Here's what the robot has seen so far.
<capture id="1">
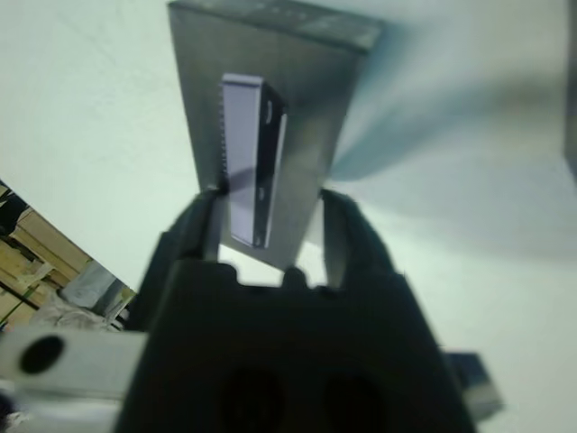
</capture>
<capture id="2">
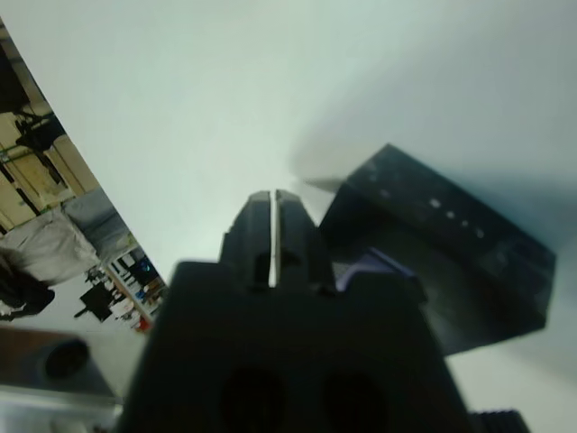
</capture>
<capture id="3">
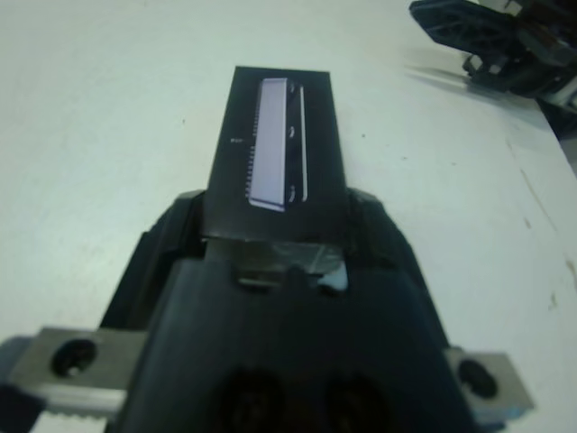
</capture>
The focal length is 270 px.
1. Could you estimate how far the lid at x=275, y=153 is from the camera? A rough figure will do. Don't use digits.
Twelve centimetres
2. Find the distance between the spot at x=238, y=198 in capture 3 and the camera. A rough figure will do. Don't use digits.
Ten centimetres
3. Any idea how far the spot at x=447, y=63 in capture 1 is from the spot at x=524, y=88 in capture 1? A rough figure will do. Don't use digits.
Two centimetres
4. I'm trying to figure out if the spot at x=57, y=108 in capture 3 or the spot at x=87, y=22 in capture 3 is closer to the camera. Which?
The spot at x=57, y=108 in capture 3
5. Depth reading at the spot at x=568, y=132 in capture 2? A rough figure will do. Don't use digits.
Five centimetres
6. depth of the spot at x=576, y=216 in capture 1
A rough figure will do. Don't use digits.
Eight centimetres
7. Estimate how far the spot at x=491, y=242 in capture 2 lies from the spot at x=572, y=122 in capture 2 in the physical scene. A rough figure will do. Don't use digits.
Three centimetres
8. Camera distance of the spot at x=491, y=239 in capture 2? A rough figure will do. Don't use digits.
Seven centimetres
